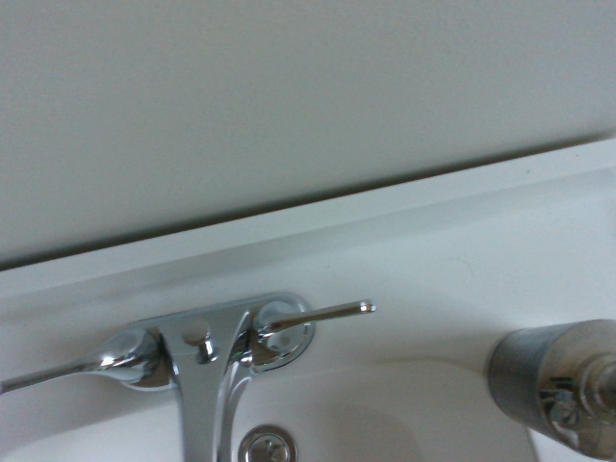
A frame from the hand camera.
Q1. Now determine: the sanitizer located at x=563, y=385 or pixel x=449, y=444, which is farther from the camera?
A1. Pixel x=449, y=444.

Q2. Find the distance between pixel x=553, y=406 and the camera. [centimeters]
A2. 26.3 centimeters.

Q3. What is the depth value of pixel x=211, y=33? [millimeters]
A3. 250 millimeters.

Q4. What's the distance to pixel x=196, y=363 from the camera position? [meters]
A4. 0.370 meters.

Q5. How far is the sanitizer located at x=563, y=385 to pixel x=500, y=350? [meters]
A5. 0.110 meters.

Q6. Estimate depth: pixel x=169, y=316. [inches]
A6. 16.1 inches.

